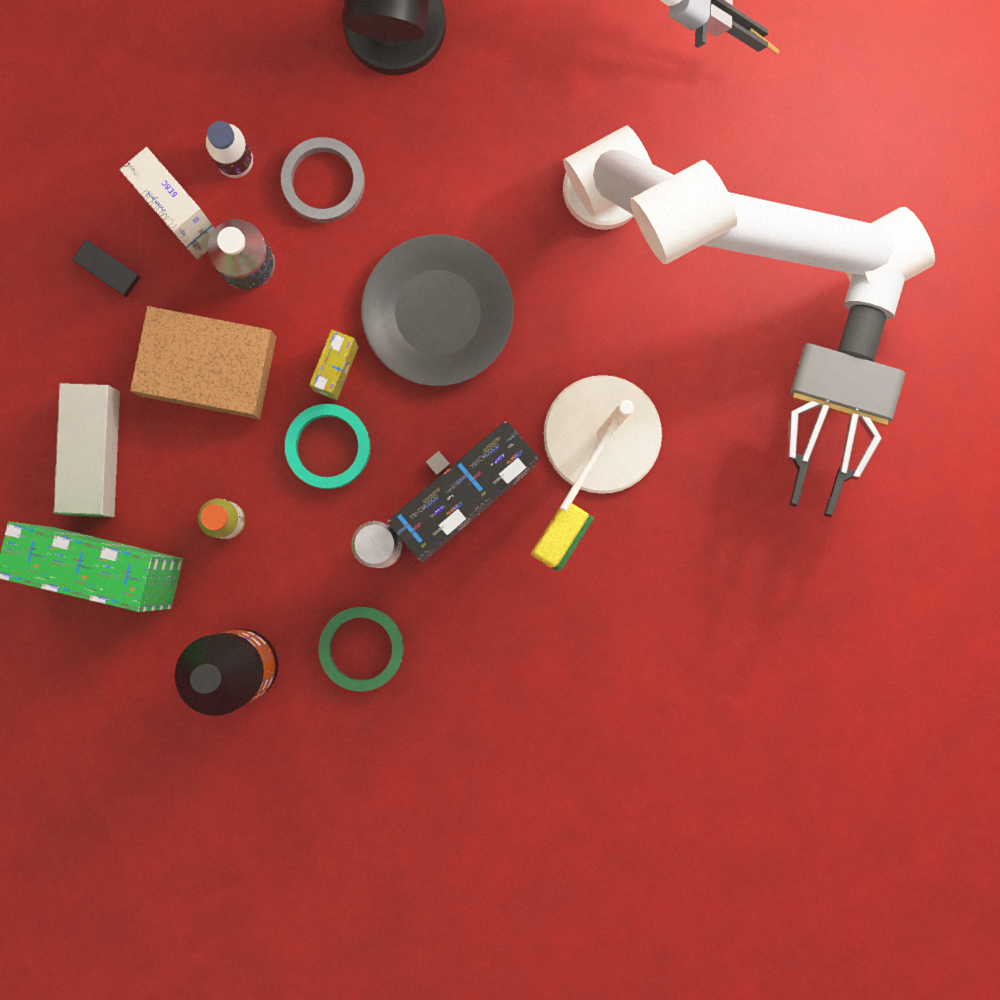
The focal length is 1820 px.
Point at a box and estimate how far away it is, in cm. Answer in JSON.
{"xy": [89, 567], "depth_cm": 199.3}
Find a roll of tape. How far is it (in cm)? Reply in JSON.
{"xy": [317, 414], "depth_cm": 219.9}
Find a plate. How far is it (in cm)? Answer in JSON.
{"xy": [437, 310], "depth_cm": 222.7}
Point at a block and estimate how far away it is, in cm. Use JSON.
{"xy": [437, 463], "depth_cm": 220.3}
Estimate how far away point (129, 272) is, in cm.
220.8
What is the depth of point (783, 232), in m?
1.93
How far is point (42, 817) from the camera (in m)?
2.20
